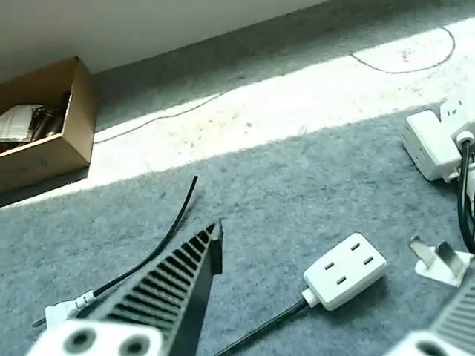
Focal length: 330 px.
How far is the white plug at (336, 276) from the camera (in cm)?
22.1
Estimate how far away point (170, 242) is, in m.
0.291
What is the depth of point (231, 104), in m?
0.375
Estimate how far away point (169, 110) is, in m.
0.396
